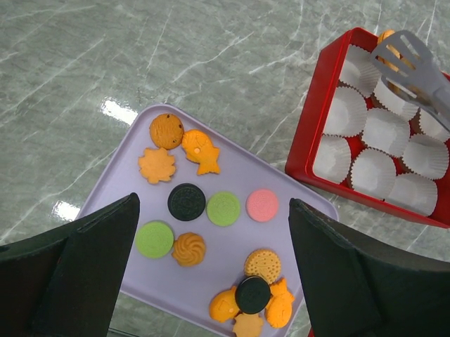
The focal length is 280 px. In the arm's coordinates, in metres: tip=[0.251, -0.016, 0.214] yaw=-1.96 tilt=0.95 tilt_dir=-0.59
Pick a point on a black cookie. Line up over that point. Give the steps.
Black cookie: at (186, 201)
Going straight down, the gripper lands at: (177, 190)
Gap right in the picture: about 0.012 m
Gap up in the picture: about -0.013 m
Picture right, in the arm's axes = (cos(yaw), sin(yaw)) = (cos(-1.96), sin(-1.96)) = (-0.379, -0.925)
Picture up, in the arm's axes = (-sin(yaw), cos(yaw)) = (0.925, -0.379)
Move = gap right * picture right + gap up * picture up = 0.012 * (-0.379, -0.925) + (-0.013) * (0.925, -0.379) = (-0.017, -0.006) m
Goal = tip + move = (0.251, -0.016) + (-0.017, -0.006) = (0.234, -0.022) m
Distance to move = sqrt((-0.017)^2 + (-0.006)^2) = 0.018 m
Already lined up (within 0.02 m)? 0.018 < 0.02, so yes
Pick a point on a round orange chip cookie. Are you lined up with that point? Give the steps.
Round orange chip cookie: at (263, 263)
Going straight down, the gripper lands at: (177, 190)
Gap right in the picture: about 0.113 m
Gap up in the picture: about -0.094 m
Picture right, in the arm's axes = (cos(yaw), sin(yaw)) = (cos(-1.96), sin(-1.96)) = (-0.379, -0.925)
Picture up, in the arm's axes = (-sin(yaw), cos(yaw)) = (0.925, -0.379)
Move = gap right * picture right + gap up * picture up = 0.113 * (-0.379, -0.925) + (-0.094) * (0.925, -0.379) = (-0.130, -0.069) m
Goal = tip + move = (0.251, -0.016) + (-0.130, -0.069) = (0.121, -0.085) m
Distance to move = sqrt((-0.130)^2 + (-0.069)^2) = 0.147 m
Lined up (within 0.02 m)? 0.147 >= 0.02, so no
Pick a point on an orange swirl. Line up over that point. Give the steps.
Orange swirl: at (190, 247)
Going straight down, the gripper lands at: (177, 190)
Gap right in the picture: about 0.017 m
Gap up in the picture: about -0.069 m
Picture right, in the arm's axes = (cos(yaw), sin(yaw)) = (cos(-1.96), sin(-1.96)) = (-0.379, -0.925)
Picture up, in the arm's axes = (-sin(yaw), cos(yaw)) = (0.925, -0.379)
Move = gap right * picture right + gap up * picture up = 0.017 * (-0.379, -0.925) + (-0.069) * (0.925, -0.379) = (-0.070, 0.010) m
Goal = tip + move = (0.251, -0.016) + (-0.070, 0.010) = (0.181, -0.006) m
Distance to move = sqrt((-0.070)^2 + 0.010^2) = 0.071 m
Already lined up (within 0.02 m)? 0.071 >= 0.02, so no
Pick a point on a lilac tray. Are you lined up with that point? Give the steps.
Lilac tray: at (181, 291)
Going straight down, the gripper lands at: (177, 190)
Gap right in the picture: about 0.010 m
Gap up in the picture: about -0.127 m
Picture right, in the arm's axes = (cos(yaw), sin(yaw)) = (cos(-1.96), sin(-1.96)) = (-0.379, -0.925)
Picture up, in the arm's axes = (-sin(yaw), cos(yaw)) = (0.925, -0.379)
Move = gap right * picture right + gap up * picture up = 0.010 * (-0.379, -0.925) + (-0.127) * (0.925, -0.379) = (-0.121, 0.039) m
Goal = tip + move = (0.251, -0.016) + (-0.121, 0.039) = (0.130, 0.023) m
Distance to move = sqrt((-0.121)^2 + 0.039^2) = 0.127 m
Lined up (within 0.02 m)? 0.127 >= 0.02, so no
